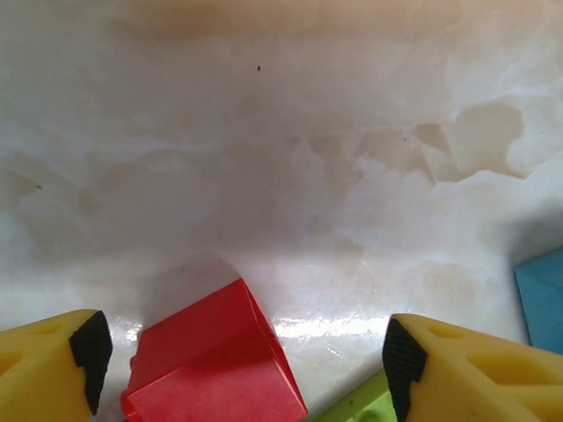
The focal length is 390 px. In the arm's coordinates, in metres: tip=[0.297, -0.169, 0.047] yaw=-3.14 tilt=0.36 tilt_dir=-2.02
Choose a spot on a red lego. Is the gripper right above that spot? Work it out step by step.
Red lego: pixel (211, 363)
Spot straight below the gripper: (237, 307)
Offset right in the image ≈ -0.008 m
Offset up in the image ≈ -0.012 m
Image right, in the arm's axes = (cos(yaw), sin(yaw)) = (cos(-3.14), sin(-3.14)) = (-1.000, -0.002)
Image up, in the arm's axes = (-sin(yaw), cos(yaw)) = (0.002, -1.000)
Move = offset right · image right + offset up · image up = -0.008 · (-1.000, -0.002) + (-0.012) · (0.002, -1.000) = (0.008, 0.012) m
Goal = tip + move = (0.297, -0.169) + (0.008, 0.012) = (0.305, -0.157) m
Length of the move = √(0.008² + 0.012²) = 0.014 m
Lined up (within 0.02 m)? 0.014 < 0.02, so yes
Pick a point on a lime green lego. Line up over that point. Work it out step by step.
Lime green lego: pixel (368, 402)
Spot straight below the gripper: (237, 307)
Offset right in the image ≈ 0.048 m
Offset up in the image ≈ -0.045 m
Image right, in the arm's axes = (cos(yaw), sin(yaw)) = (cos(-3.14), sin(-3.14)) = (-1.000, -0.002)
Image up, in the arm's axes = (-sin(yaw), cos(yaw)) = (0.002, -1.000)
Move = offset right · image right + offset up · image up = 0.048 · (-1.000, -0.002) + (-0.045) · (0.002, -1.000) = (-0.048, 0.045) m
Goal = tip + move = (0.297, -0.169) + (-0.048, 0.045) = (0.249, -0.124) m
Length of the move = √((-0.048)² + 0.045²) = 0.066 m
Lined up already (within 0.02 m)? 0.066 ≥ 0.02, so no
